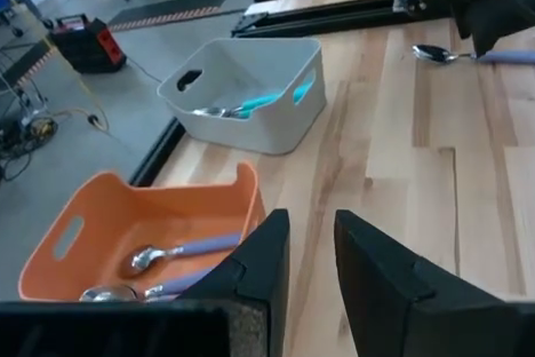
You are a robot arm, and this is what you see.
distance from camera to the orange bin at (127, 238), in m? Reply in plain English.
The z-distance from the camera to the orange bin at (127, 238) is 0.412 meters.
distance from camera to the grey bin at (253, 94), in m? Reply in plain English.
The z-distance from the camera to the grey bin at (253, 94) is 0.554 meters.
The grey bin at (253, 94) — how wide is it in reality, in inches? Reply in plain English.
For the grey bin at (253, 94), the width is 8.6 inches.
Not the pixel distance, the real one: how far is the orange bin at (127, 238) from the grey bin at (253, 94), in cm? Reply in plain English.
The distance of the orange bin at (127, 238) from the grey bin at (253, 94) is about 26.8 centimeters.
